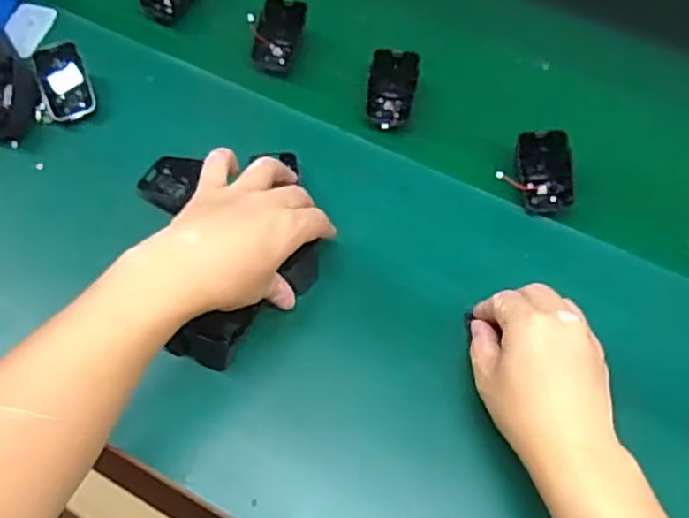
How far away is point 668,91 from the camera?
0.677 metres

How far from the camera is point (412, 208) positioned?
59.1 centimetres

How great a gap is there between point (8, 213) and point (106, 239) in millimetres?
91

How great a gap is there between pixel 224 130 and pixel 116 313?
301 millimetres

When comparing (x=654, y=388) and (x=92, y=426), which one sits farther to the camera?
(x=654, y=388)

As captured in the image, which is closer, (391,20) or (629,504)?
(629,504)

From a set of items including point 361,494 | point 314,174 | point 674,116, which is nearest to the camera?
point 361,494

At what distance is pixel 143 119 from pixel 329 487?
388 millimetres

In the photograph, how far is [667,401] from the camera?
1.734 ft

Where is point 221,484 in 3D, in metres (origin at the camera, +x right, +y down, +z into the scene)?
(-0.093, 0.170, 0.482)

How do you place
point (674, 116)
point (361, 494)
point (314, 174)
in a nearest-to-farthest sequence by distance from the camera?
point (361, 494) < point (314, 174) < point (674, 116)

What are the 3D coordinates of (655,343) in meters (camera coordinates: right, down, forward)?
(0.242, 0.069, 0.546)

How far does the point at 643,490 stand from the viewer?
40.2 centimetres

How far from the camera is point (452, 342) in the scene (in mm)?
557

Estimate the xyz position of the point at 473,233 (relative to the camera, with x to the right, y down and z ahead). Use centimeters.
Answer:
(10.6, -1.8, 58.6)

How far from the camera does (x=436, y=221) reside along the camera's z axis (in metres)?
0.588

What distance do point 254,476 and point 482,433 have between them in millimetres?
179

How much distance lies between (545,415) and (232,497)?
22.7 cm

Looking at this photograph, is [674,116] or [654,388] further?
[674,116]

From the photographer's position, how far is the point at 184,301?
1.367 ft

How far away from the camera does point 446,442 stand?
0.519m

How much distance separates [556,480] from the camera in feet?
1.353

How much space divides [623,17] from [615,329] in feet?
2.062
